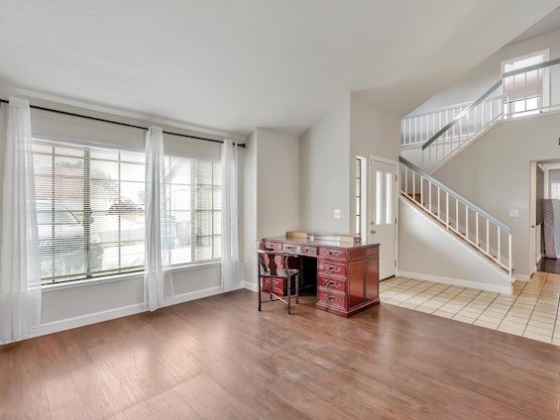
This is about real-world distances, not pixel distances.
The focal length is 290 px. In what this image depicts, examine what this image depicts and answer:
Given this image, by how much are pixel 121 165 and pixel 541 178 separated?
920 cm

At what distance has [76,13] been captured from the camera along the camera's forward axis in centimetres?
244

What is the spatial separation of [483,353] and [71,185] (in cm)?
472

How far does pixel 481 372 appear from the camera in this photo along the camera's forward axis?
230 centimetres

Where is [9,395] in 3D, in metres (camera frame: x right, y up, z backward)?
(-2.02, -1.39, -2.23)

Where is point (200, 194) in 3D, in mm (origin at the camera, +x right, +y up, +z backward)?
(-1247, 243, -4598)

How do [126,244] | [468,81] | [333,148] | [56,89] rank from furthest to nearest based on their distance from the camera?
[468,81], [333,148], [126,244], [56,89]

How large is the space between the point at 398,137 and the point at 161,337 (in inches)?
208

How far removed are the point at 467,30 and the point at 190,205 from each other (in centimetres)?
449

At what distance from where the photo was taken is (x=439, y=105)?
26.6ft

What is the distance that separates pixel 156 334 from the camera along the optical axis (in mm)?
3256

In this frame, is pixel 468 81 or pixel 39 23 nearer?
pixel 39 23

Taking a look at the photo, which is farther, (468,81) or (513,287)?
(468,81)

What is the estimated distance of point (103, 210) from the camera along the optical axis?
371cm

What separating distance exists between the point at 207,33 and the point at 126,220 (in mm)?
2518

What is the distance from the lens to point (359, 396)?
206 centimetres

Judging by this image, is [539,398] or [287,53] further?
[287,53]

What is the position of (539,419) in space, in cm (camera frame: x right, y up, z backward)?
(166, -134, -177)

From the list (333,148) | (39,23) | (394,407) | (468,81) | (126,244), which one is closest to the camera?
(394,407)

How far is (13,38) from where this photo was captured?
2580 millimetres

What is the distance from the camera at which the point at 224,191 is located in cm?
471

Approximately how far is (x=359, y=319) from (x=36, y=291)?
3.61 meters

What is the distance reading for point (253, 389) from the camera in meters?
2.19
